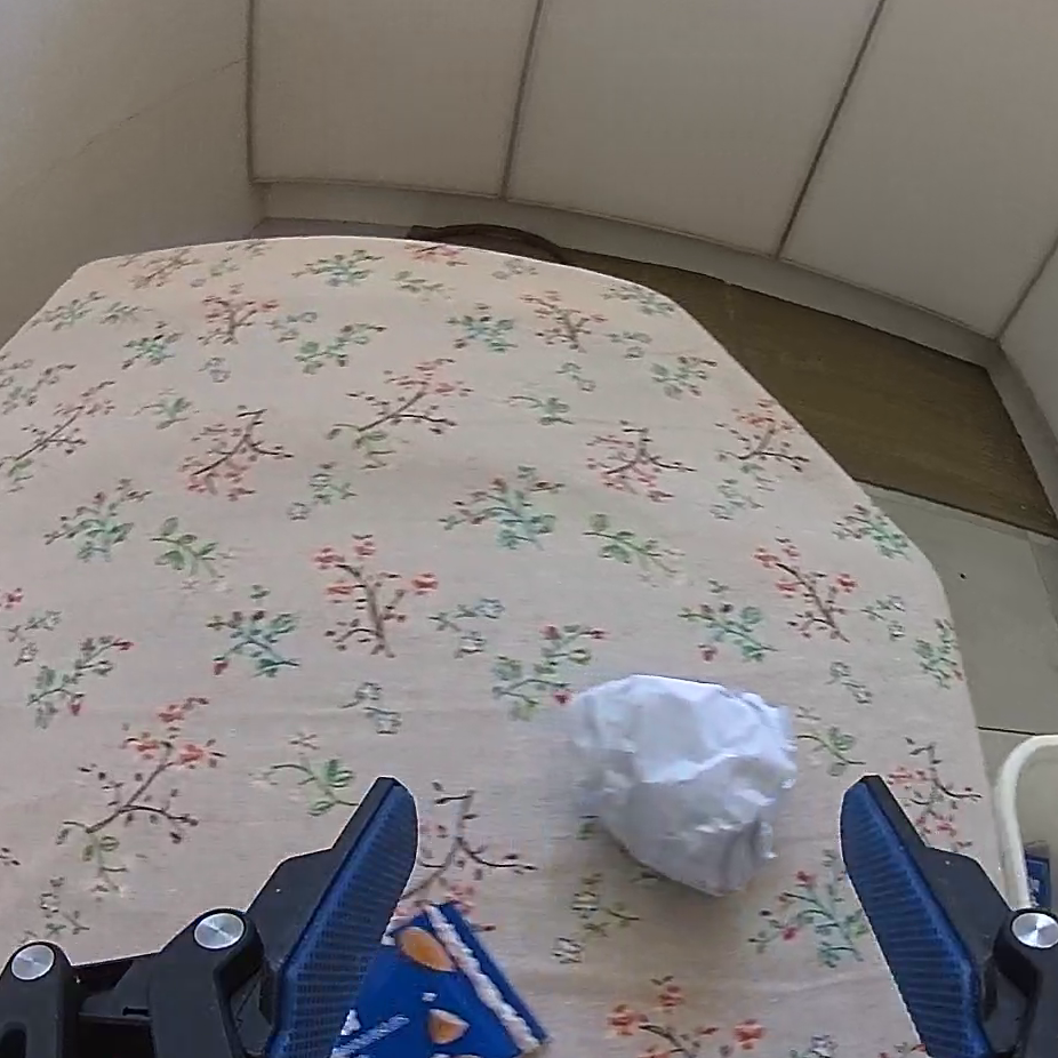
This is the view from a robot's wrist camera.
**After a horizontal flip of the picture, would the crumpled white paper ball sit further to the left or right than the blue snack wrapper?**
Left

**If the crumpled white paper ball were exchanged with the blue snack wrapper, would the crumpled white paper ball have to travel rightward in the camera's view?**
No

